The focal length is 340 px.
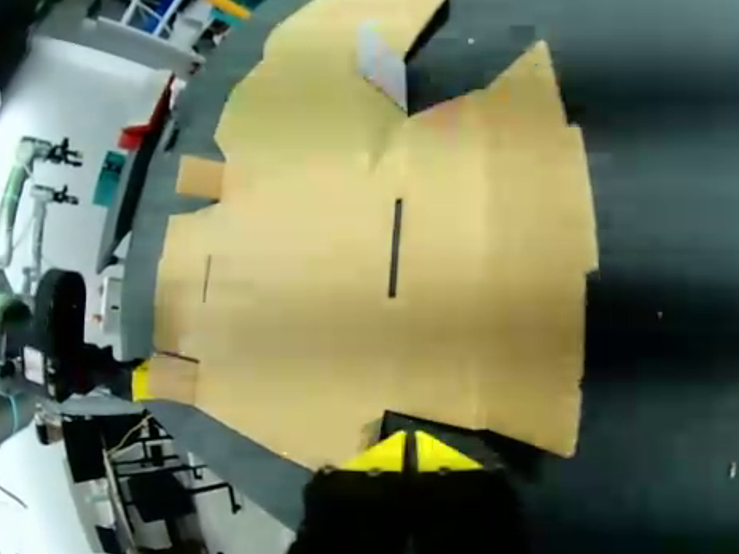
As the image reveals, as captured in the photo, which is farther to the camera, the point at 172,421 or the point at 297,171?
the point at 172,421

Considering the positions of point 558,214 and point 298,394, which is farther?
point 298,394

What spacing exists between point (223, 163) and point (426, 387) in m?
0.279

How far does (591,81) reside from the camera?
98 mm

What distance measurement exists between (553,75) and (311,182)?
14.2 centimetres

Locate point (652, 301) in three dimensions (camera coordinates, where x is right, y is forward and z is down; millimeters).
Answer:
(89, 77, 6)

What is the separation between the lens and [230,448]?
21.2 centimetres

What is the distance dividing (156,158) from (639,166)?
2.626 ft

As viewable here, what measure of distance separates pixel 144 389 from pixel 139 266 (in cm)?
37.1

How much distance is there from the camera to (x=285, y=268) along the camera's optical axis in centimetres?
19.0

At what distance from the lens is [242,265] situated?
0.737 feet

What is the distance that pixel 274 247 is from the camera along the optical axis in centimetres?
20.2

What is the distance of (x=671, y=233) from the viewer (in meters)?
0.076

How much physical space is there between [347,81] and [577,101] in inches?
5.68

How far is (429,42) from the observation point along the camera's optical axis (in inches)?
6.23

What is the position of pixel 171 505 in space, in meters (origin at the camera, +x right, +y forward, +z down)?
(-1.652, 1.835, 1.729)

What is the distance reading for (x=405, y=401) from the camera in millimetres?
125

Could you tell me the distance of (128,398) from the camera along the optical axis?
20.7 cm

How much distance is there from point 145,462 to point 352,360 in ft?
8.533

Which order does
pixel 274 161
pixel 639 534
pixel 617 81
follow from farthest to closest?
1. pixel 274 161
2. pixel 617 81
3. pixel 639 534

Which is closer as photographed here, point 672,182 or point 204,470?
point 672,182

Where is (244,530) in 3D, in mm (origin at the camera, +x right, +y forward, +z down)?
(-843, 1535, 1545)

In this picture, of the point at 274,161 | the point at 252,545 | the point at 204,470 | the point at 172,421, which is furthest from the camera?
the point at 204,470
